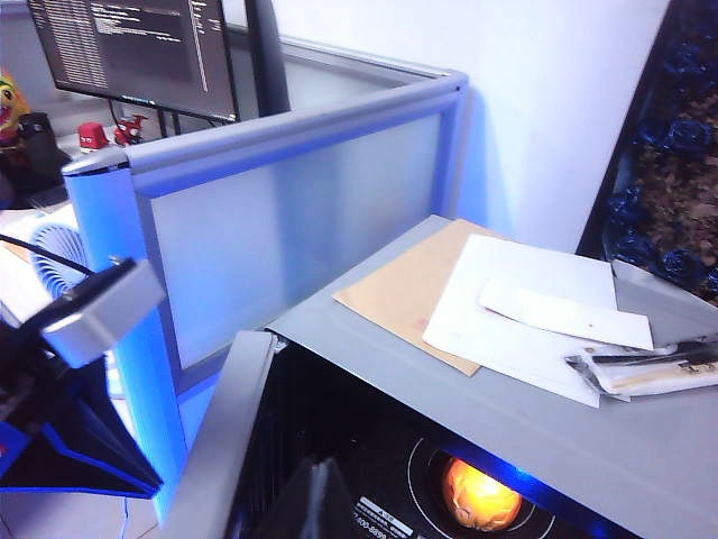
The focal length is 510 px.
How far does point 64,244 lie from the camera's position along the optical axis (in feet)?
2.253

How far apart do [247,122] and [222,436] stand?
36.0 centimetres

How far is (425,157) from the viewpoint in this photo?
0.869m

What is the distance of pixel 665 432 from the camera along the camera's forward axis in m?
0.353

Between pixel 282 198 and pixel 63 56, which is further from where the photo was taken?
pixel 63 56

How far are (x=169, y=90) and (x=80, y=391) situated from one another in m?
1.128

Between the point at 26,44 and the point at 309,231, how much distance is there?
1.200m

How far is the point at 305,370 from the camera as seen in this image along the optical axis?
0.430 metres

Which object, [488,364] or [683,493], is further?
[488,364]

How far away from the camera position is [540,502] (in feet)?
1.075

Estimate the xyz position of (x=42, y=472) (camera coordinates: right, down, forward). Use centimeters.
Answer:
(-17.5, 11.0, 27.6)

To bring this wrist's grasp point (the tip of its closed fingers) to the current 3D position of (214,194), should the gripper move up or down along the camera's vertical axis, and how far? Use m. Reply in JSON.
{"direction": "up", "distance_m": 0.116}

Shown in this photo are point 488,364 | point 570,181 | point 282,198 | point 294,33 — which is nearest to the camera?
point 488,364

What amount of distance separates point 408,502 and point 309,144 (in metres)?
0.423

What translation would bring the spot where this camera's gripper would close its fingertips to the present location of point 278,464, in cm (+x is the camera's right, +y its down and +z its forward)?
(-7.2, 14.7, 38.5)

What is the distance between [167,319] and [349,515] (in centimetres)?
52.8

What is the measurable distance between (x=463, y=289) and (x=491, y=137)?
0.506 meters

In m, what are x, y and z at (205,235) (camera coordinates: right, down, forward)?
(-0.177, -0.036, 0.565)

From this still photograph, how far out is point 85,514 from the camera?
1.234 meters

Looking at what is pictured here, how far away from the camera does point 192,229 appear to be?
54.8 cm

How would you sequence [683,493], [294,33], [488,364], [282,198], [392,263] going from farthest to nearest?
1. [294,33]
2. [282,198]
3. [392,263]
4. [488,364]
5. [683,493]

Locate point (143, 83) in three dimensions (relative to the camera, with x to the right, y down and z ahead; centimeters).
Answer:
(-55.0, -45.5, 126.8)

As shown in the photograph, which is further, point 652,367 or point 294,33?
point 294,33

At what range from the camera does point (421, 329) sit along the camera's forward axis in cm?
43.2

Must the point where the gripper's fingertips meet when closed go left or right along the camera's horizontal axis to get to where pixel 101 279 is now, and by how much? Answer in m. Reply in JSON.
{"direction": "left", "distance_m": 0.115}

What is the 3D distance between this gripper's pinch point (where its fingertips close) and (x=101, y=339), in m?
0.172

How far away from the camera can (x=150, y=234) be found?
1.665 ft
